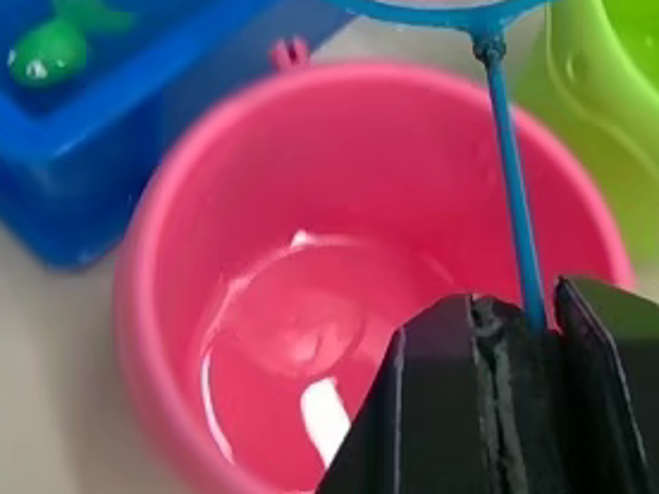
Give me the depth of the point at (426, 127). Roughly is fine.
Roughly 0.23 m from the viewpoint.

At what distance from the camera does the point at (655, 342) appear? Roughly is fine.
Estimated at 0.07 m.

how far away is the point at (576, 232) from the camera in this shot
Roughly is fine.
Roughly 0.21 m.

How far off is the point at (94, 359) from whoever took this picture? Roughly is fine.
Maybe 0.25 m.

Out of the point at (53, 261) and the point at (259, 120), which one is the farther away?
My answer is the point at (53, 261).

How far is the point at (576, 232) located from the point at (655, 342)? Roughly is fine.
Around 0.14 m.

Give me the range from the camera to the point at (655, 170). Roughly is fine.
The depth is 0.22 m.

